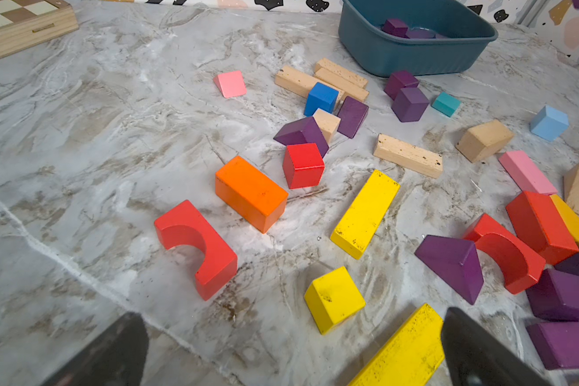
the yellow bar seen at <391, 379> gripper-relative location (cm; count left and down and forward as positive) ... -6.0, +11.1, +4.3
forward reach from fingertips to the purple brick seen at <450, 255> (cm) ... 11.9
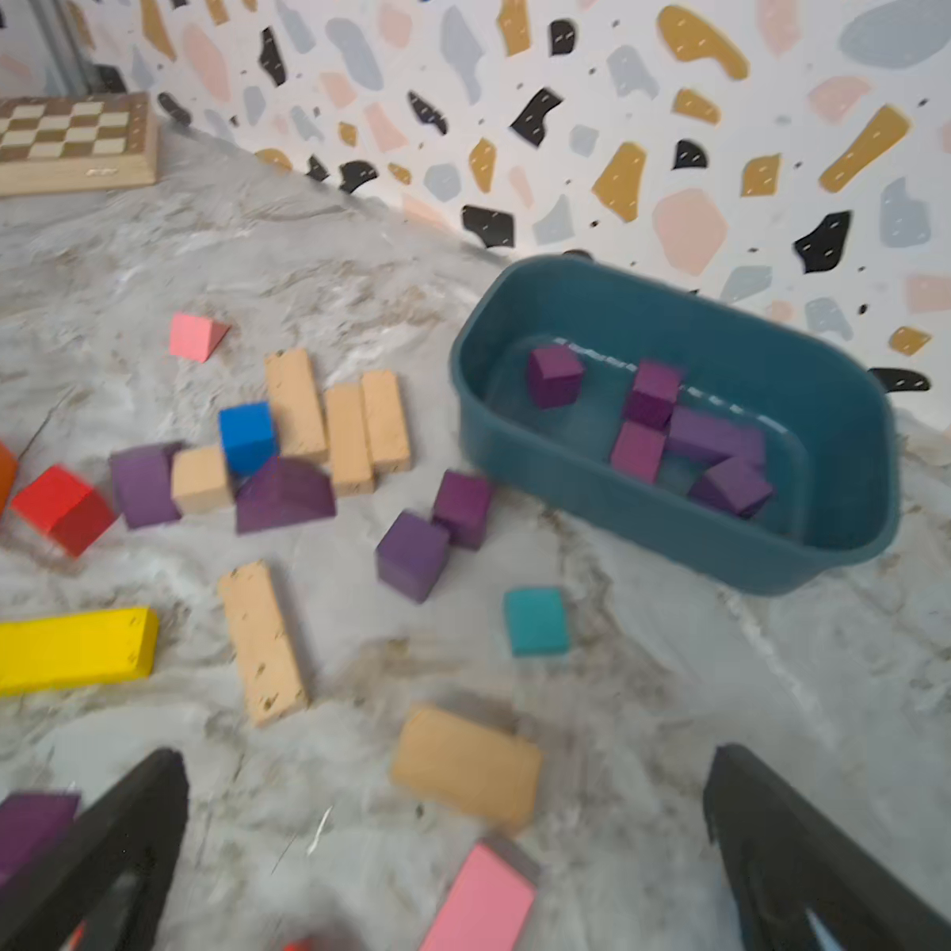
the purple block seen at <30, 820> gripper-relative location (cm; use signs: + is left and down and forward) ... +17.0, +12.5, +6.9
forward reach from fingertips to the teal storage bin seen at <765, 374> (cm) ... 29.0
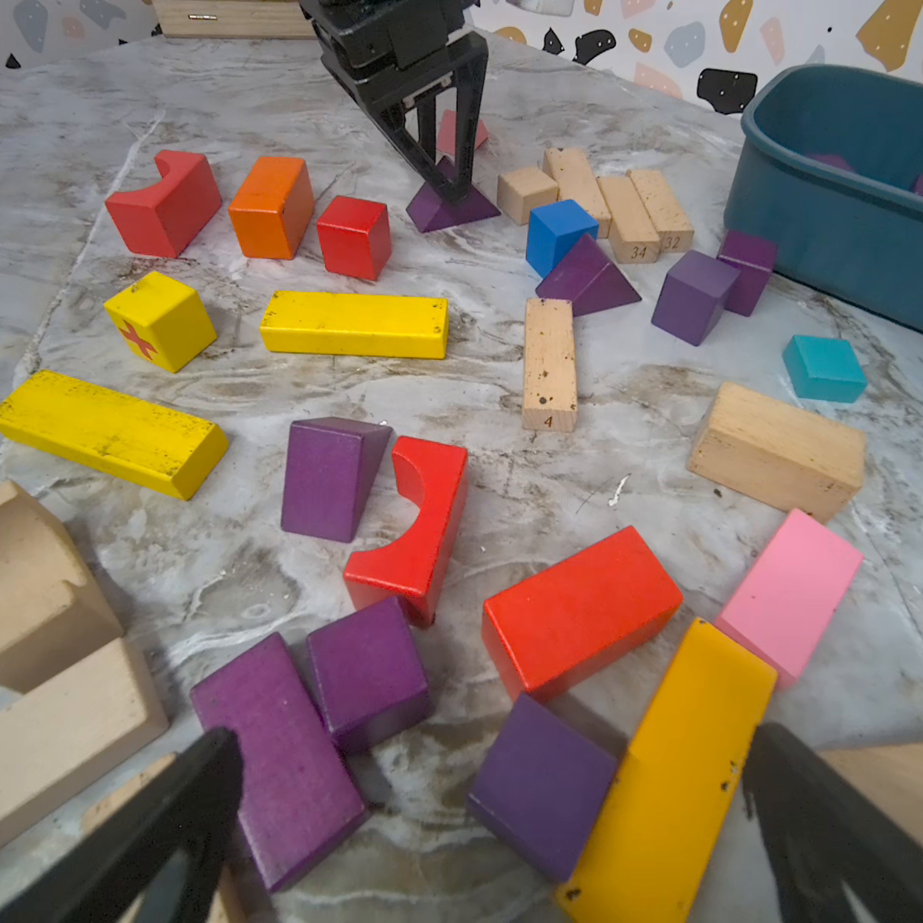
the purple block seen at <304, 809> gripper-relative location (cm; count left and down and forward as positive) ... +5.3, +5.3, +2.2
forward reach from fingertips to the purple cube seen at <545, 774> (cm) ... 2.3
